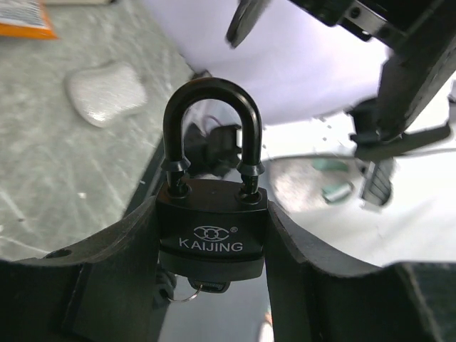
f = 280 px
1. I'm wondering how far the black padlock at (212, 220) is from the shackle at (209, 88). Use centimeters. Roughly is fine. Leave out the unit.
6
2. Can you estimate how wide the black padlock actually is (centimeters)? Roughly is fine. Leave out the unit.
4
3. Camera distance of the black padlock (centimeters)? Roughly is fine. Leave out the unit.
13
4. What depth does the camera see the shackle at (centimeters)? Roughly is fine. Leave out the unit.
11
